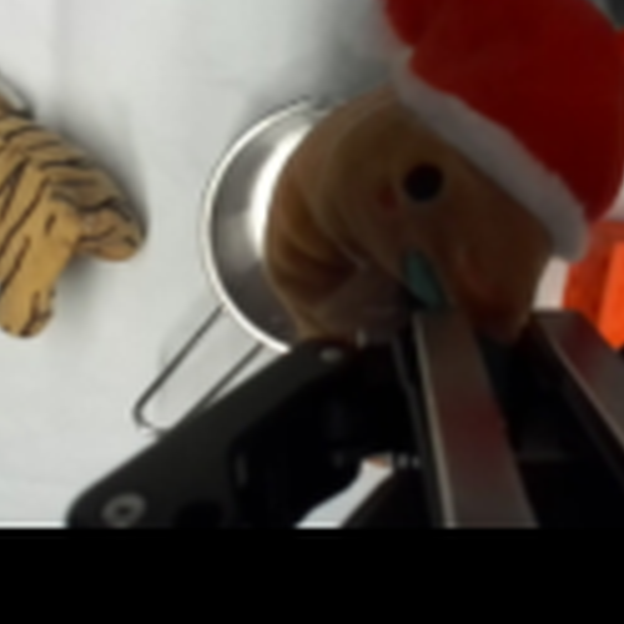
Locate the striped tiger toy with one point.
x=12, y=188
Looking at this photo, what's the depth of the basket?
I can't tell, because I don't see any basket.
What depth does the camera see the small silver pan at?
Approximately 0.323 m.
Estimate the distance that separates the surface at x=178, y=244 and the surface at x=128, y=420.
Approximately 0.121 m.
